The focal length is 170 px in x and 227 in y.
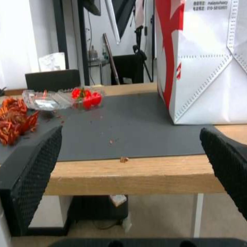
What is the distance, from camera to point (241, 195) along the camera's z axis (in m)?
0.086

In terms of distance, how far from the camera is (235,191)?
0.298 ft

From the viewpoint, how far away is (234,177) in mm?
91

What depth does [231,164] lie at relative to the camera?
0.305 ft

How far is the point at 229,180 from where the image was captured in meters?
0.095
